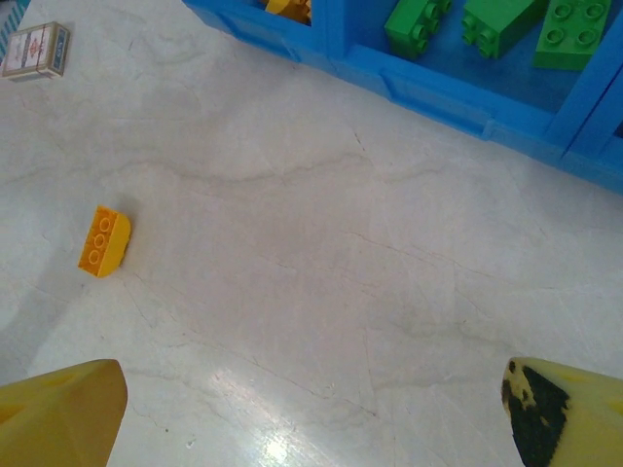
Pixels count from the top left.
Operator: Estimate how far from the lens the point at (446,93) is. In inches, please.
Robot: Depth: 8.6 in.
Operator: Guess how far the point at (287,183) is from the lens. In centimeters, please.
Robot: Roughly 31.3 cm from the viewpoint.
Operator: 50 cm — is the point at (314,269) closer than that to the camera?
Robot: Yes.
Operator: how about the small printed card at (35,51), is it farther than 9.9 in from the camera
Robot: Yes.
